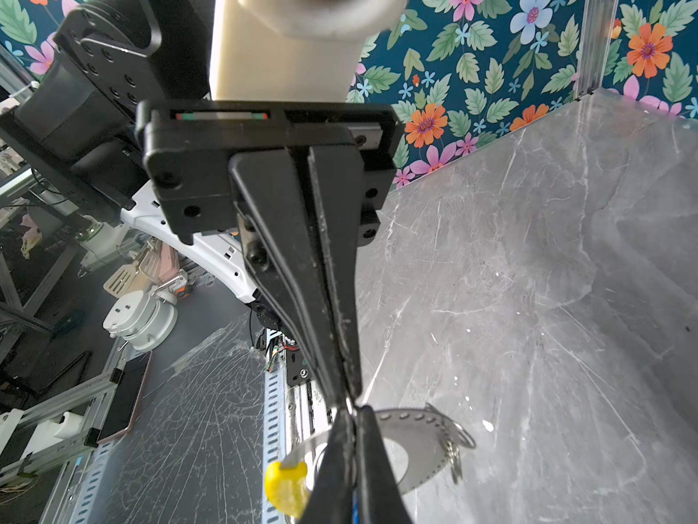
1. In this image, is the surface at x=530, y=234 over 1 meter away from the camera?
no
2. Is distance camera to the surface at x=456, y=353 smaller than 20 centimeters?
no
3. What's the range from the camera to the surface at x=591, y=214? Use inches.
18.5 inches
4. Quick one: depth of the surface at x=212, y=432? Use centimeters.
50.9 centimeters
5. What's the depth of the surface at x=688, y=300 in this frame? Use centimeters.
35.3 centimeters
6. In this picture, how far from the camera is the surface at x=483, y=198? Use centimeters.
58.1 centimeters
